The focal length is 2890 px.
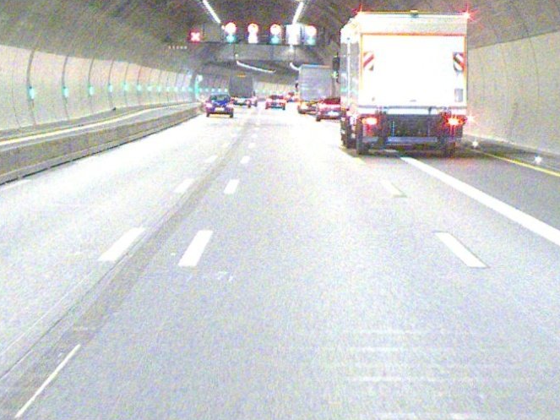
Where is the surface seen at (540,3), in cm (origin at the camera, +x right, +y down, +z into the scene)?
(699, -551, 7765)

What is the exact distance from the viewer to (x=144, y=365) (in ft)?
53.1

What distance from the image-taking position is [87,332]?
1808 centimetres

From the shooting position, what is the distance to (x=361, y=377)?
51.4 ft

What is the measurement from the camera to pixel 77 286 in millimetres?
22241

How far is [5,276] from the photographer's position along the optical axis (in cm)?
2348

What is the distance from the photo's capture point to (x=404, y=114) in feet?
219

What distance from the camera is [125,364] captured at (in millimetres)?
16250

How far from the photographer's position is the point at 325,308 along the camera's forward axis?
20668 millimetres

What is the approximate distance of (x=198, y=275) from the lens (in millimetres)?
23643
